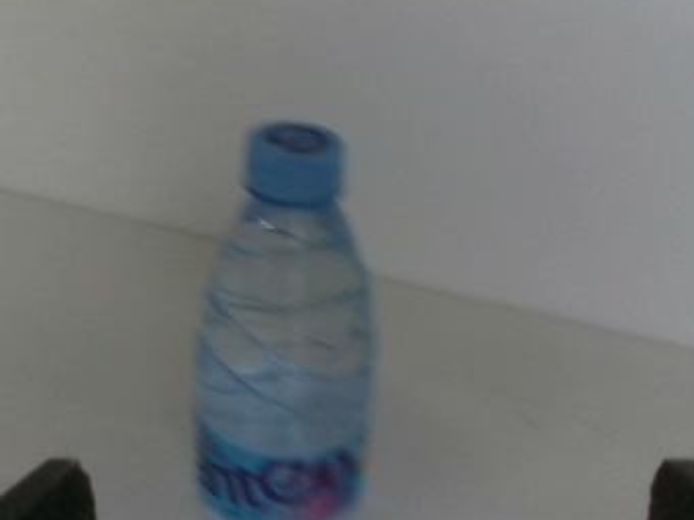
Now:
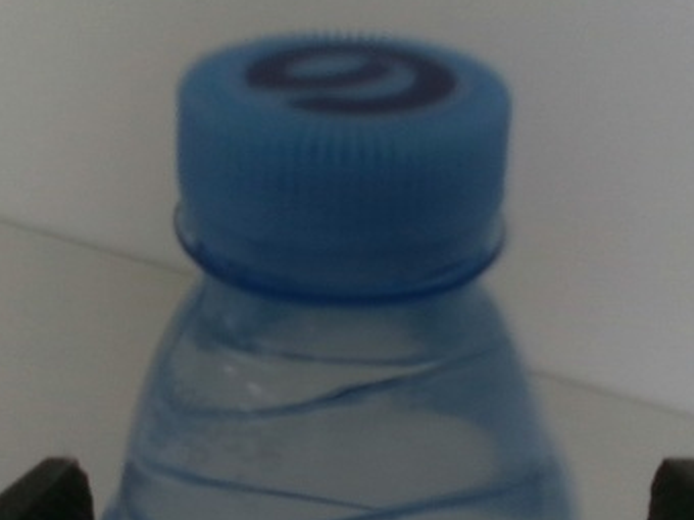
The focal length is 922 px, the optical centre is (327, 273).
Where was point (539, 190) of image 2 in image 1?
[380, 171]
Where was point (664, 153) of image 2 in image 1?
[447, 151]
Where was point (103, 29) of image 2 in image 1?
[98, 65]
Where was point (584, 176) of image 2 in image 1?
[405, 163]
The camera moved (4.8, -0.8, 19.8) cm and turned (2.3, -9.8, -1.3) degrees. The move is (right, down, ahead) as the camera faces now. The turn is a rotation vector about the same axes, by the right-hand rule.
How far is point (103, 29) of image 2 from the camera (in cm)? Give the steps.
In image 1: (98, 65)
Lens distortion: small
Corrected for the turn = (98, 65) rotated by (-2.3, 9.8, 1.3) degrees = (265, 105)
Parallax in x = 265 − 103 = 162 px
Pixels from centre = 265 − 327 = -62 px
Depth = (focal length × move right − pixels from centre × move ahead) / parallax = (922 × 4.8 − (-62) × 19.8) / 162 = (4425.6 − (-1227.6)) / 162 = 5653.2 / 162 = 34.9 cm
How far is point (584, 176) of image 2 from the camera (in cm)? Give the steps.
In image 1: (405, 163)
Lens distortion: small
Corrected for the turn = (405, 163) rotated by (-2.3, 9.8, 1.3) degrees = (569, 201)
Parallax in y = 201 − 176 = 25 px
Pixels from centre = 201 − 273 = -72 px
Depth = (focal length × move down − pixels from centre × move ahead) / parallax = (922 × (-0.8) − (-72) × 19.8) / 25 = (-737.6 − (-1425.6)) / 25 = 688 / 25 = 27.5 cm
